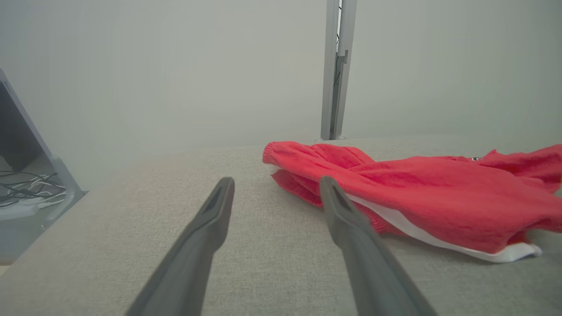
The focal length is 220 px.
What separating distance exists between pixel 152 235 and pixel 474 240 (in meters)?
0.299

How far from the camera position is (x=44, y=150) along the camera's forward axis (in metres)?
0.720

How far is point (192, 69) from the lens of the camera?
0.592 m

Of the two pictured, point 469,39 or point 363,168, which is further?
point 469,39

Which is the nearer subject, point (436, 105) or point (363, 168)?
point (363, 168)

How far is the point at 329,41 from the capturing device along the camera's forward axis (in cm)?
56.1

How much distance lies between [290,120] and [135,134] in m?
0.507

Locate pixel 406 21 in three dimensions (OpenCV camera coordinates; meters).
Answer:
(0.322, -0.379, 0.537)

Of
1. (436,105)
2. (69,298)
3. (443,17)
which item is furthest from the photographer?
(436,105)

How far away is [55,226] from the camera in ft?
0.887

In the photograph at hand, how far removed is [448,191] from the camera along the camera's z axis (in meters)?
0.194

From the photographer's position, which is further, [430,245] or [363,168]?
[363,168]

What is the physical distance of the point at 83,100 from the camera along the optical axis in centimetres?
63.2

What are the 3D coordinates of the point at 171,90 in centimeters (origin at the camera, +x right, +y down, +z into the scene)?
(-31.7, -22.8, 62.2)

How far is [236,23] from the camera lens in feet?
1.755

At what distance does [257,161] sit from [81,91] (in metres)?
0.651

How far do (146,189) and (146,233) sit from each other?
10.0 centimetres

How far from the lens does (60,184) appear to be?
39.50 inches

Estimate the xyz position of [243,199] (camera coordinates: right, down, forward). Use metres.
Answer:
(-0.046, 0.038, 0.269)

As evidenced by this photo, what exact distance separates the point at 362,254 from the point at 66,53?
33.97 inches

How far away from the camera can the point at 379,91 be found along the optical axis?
2.087 feet

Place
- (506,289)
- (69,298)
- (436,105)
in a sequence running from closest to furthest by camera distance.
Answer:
(506,289) → (69,298) → (436,105)

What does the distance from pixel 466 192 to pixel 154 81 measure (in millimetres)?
727
